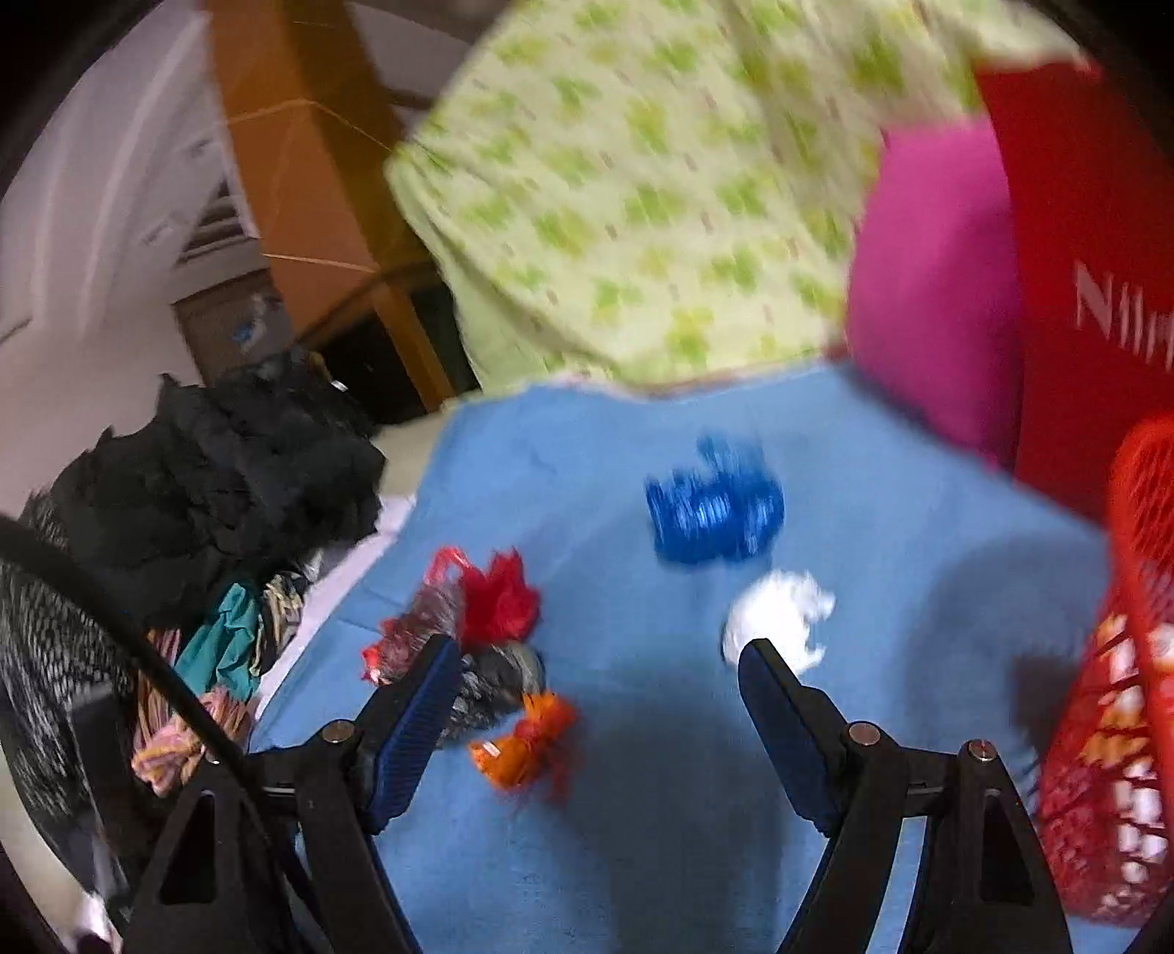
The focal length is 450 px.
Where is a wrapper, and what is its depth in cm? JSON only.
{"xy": [525, 745], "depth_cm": 22.8}
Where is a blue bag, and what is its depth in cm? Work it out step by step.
Pixel: (711, 505)
Edges: (648, 511), (781, 489)
Size in the image = sqrt((781 - 648)^2 + (511 - 489)^2) = 135 px
True size: about 9.6 cm
Depth = focal length * true size / size in the image = 450 * 9.6 / 135 = 32.0 cm
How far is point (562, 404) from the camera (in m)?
0.668
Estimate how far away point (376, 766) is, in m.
0.065
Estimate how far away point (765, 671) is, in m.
0.097
